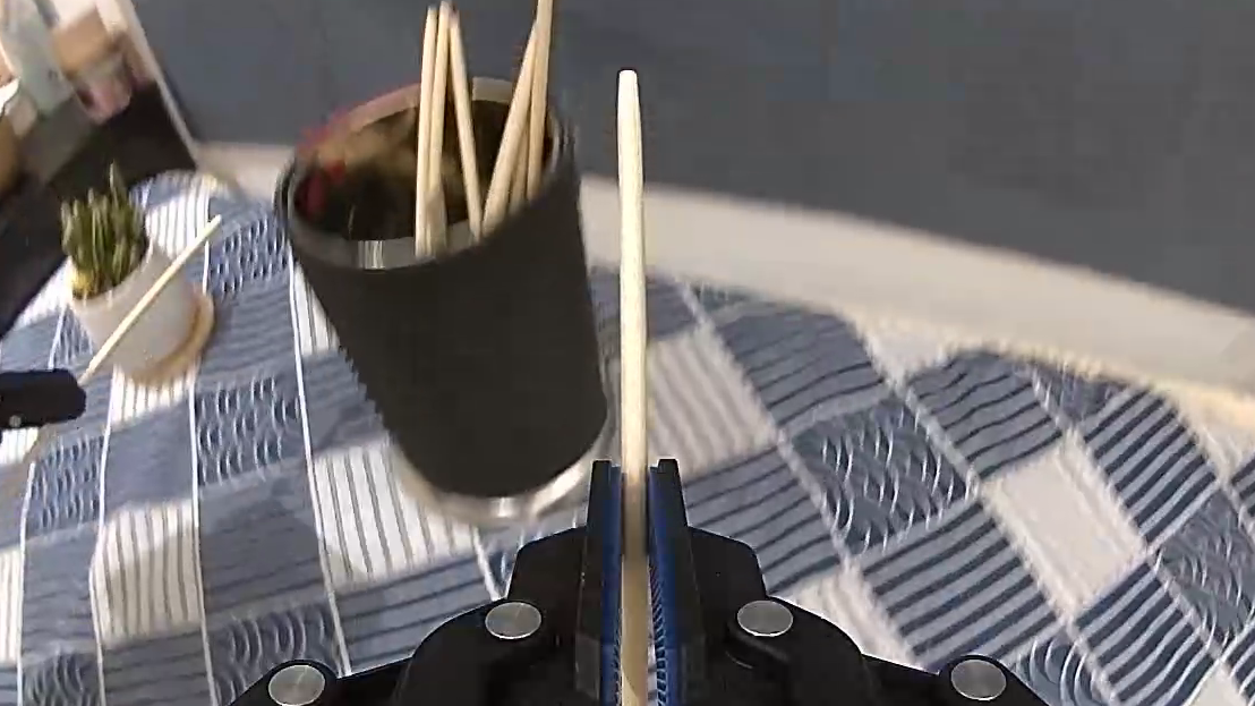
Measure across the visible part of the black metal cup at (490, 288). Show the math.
Actual size: about 9.5 cm
Opposite edges: (349, 359), (583, 242)
Size in pixels = sqrt((583 - 349)^2 + (359 - 242)^2) = 262 px
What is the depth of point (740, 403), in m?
0.34
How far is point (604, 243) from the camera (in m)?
0.43
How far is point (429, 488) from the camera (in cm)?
30.9
